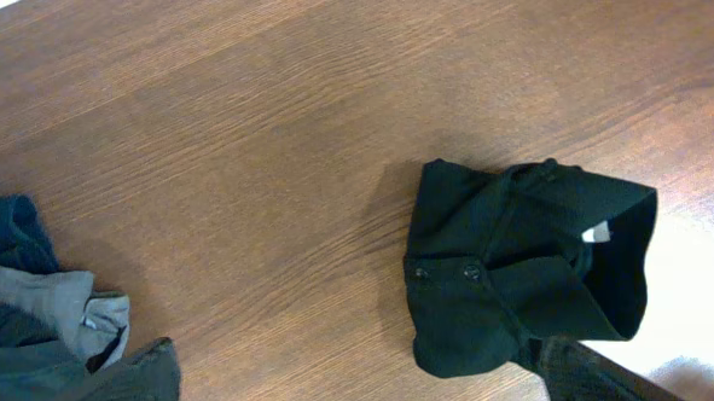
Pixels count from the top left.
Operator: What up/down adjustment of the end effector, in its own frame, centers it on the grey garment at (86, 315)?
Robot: In gripper coordinates, the vertical correction needed to align with the grey garment at (86, 315) is 16.0 centimetres down.
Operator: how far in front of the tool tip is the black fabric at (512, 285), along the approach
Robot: Around 19.3 centimetres forward.
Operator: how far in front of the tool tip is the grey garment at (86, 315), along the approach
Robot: Around 20.3 centimetres forward.
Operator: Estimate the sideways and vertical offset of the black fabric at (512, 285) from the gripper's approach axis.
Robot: It's 12.1 centimetres right and 11.8 centimetres down in the gripper's frame.
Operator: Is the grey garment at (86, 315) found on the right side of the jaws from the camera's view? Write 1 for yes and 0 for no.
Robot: 0
